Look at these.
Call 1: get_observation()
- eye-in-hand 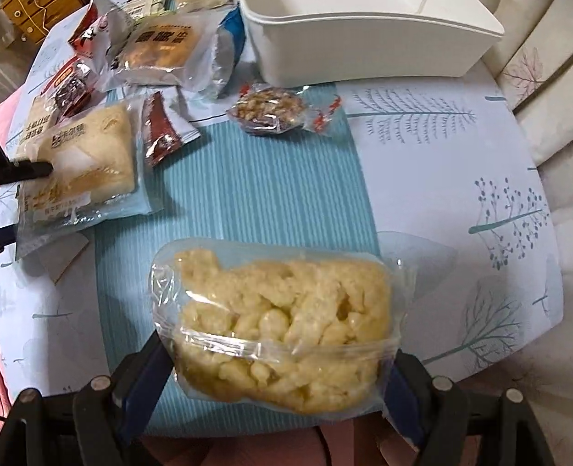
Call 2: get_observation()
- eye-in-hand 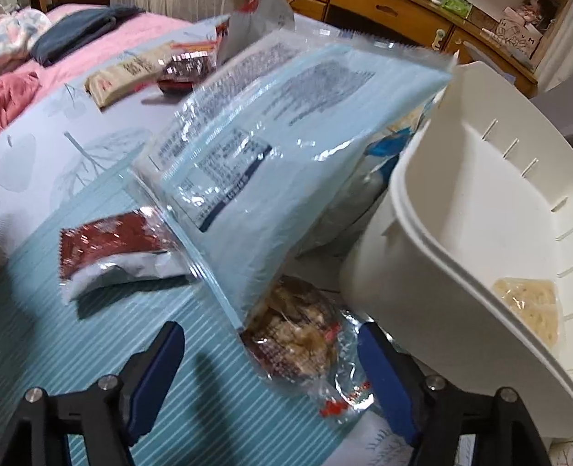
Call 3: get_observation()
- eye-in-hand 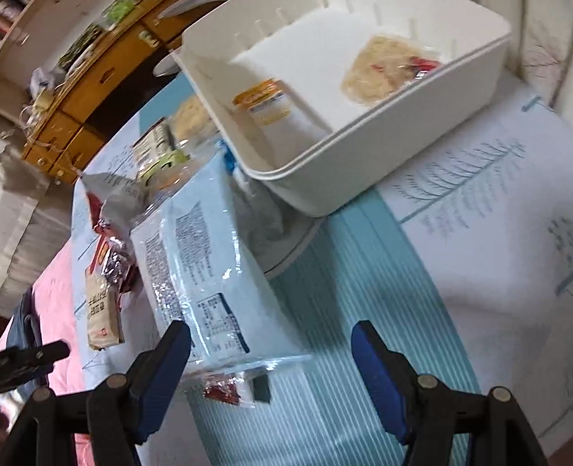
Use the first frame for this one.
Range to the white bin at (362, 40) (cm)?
16.8
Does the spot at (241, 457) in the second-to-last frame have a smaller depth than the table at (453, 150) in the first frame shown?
yes
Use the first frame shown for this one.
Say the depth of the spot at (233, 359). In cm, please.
8.4
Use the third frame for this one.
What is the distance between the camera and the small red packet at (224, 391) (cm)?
19.1
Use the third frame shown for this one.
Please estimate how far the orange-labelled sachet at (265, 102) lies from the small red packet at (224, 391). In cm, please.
26.8
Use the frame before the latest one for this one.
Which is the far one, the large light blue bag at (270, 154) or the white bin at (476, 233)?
white bin
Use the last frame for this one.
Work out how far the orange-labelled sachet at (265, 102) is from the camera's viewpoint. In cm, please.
26.2
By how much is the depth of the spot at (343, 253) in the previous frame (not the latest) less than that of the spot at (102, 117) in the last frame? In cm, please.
87.1
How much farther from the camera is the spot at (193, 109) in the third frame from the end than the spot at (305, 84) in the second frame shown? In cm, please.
10.2
